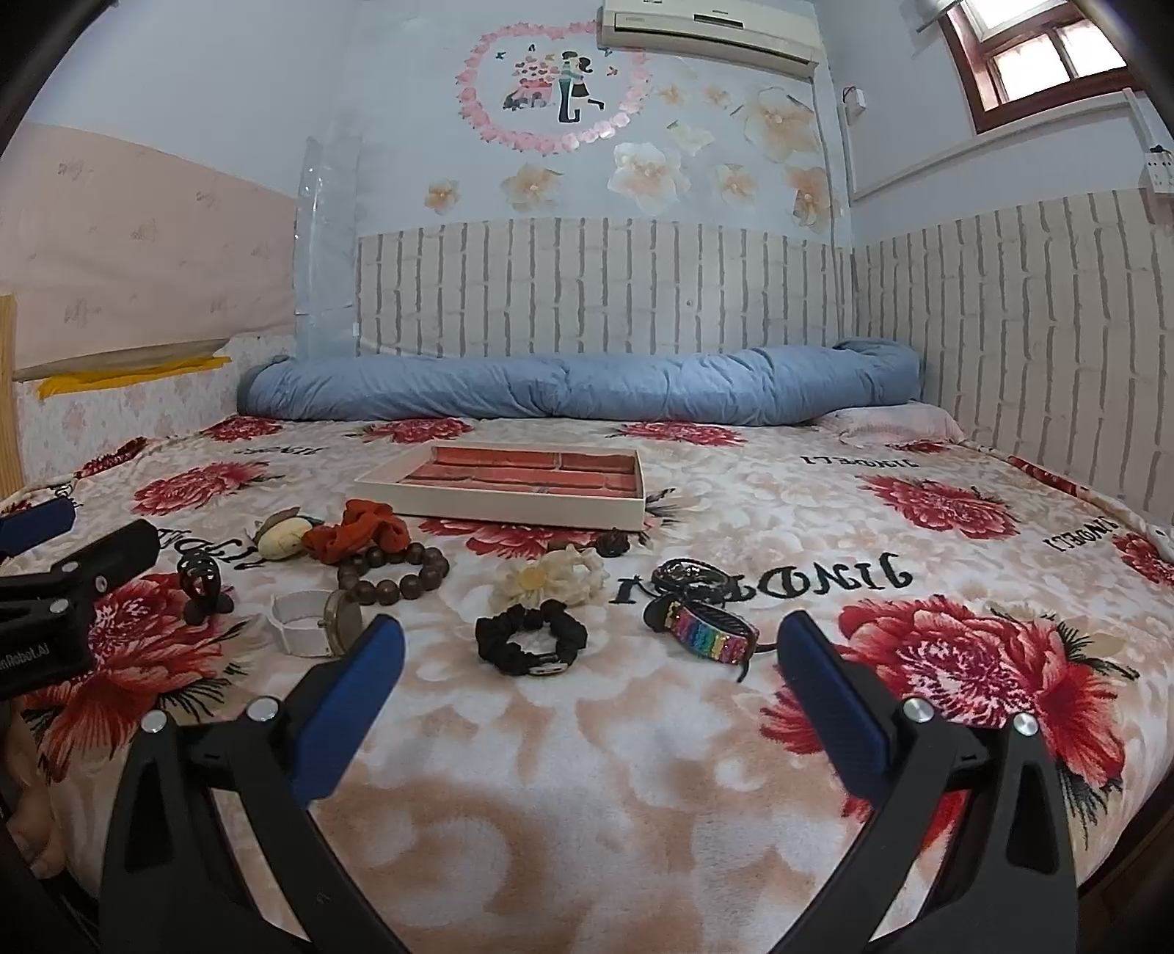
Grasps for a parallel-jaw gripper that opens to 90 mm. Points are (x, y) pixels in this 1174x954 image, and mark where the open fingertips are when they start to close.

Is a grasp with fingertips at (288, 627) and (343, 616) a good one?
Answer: No

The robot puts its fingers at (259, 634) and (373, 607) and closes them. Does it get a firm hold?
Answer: Yes

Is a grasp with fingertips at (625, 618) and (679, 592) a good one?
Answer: No

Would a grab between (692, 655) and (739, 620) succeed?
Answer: Yes

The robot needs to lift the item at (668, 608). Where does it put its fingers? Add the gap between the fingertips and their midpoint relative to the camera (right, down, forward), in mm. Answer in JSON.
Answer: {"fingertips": [[679, 663], [754, 616]], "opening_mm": 76, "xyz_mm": [81, 97, 260]}

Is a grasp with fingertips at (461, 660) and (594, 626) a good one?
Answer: Yes

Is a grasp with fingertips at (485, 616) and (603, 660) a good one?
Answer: Yes

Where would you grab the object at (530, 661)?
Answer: [[459, 644], [603, 639]]

